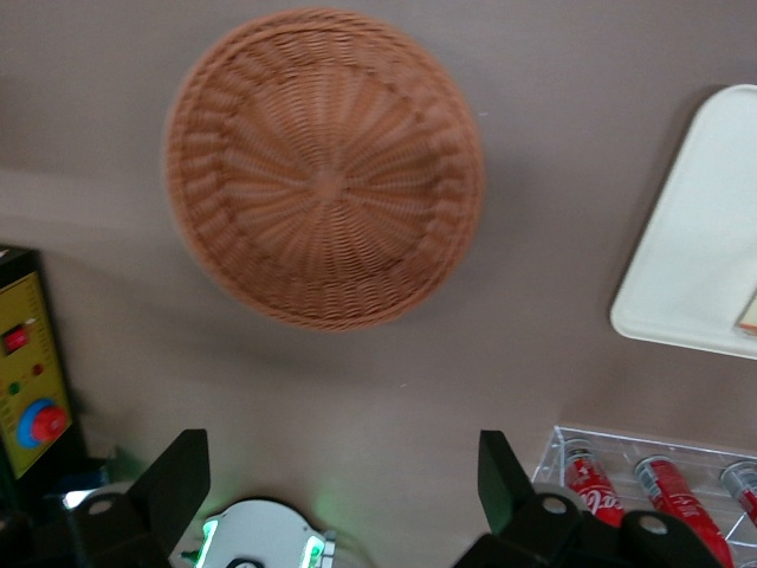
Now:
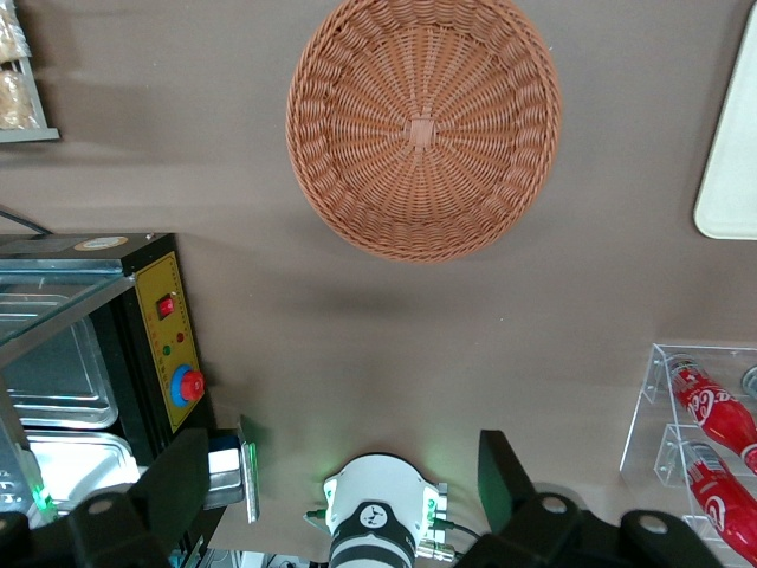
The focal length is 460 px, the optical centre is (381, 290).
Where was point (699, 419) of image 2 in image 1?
hidden
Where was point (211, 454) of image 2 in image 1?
[69, 496]
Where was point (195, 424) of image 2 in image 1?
[55, 459]
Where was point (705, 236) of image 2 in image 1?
[619, 333]
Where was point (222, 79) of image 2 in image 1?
[97, 85]
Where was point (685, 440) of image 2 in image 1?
hidden
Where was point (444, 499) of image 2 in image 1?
[331, 545]
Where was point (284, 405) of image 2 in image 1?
[165, 441]
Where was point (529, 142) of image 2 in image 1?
[446, 216]
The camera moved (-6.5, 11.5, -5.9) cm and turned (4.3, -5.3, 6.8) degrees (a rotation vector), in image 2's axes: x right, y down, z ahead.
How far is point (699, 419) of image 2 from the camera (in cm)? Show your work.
Match in image 1: hidden, so can't triangulate
Depth ≈ 53.6 cm
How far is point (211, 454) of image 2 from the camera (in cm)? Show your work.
Match in image 1: (69, 496)
Lens distortion: small
Corrected for the turn = (69, 496) rotated by (-4.3, 5.3, -6.8) degrees = (144, 559)
Disparity in y = 559 − 454 = 105 px
Pixels from centre = 559 − 290 = 269 px
Depth = (focal length × move down − pixels from centre × move ahead) ÷ disparity = (460 × 11.5 − 269 × (-5.9)) ÷ 105 = (5290 − (-1587.1)) ÷ 105 = 6877.1 ÷ 105 = 65.5 cm
